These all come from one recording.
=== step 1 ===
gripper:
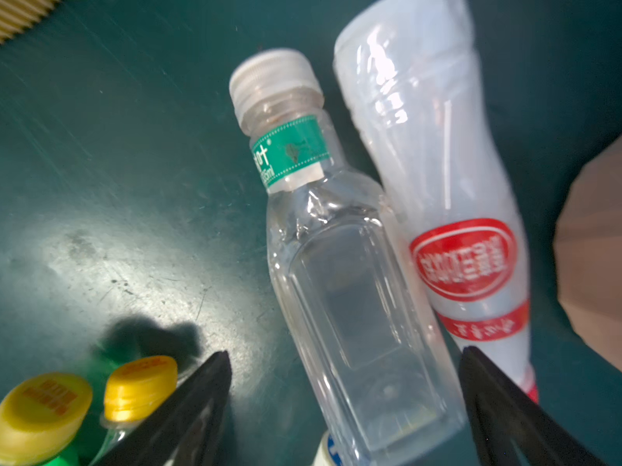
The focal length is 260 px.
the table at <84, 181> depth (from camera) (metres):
0.152
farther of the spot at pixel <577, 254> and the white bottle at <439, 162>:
spot at pixel <577, 254>
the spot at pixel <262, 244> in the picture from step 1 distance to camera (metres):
0.156
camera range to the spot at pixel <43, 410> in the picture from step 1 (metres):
0.128
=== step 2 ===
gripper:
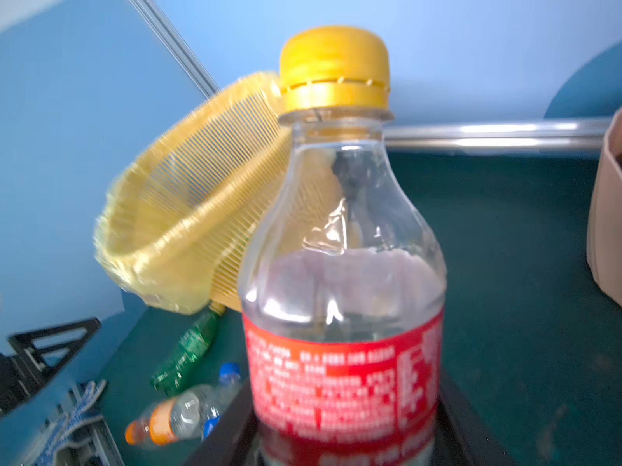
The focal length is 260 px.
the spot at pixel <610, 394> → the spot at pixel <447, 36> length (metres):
0.451
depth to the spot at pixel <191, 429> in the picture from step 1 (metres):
0.085
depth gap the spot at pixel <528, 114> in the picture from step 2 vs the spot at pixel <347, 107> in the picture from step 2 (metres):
0.309
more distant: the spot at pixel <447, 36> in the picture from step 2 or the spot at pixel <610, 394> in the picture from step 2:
spot at pixel <447, 36> in the picture from step 2
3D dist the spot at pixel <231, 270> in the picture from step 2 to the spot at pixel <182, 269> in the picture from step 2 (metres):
0.046
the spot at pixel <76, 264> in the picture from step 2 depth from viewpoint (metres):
0.640
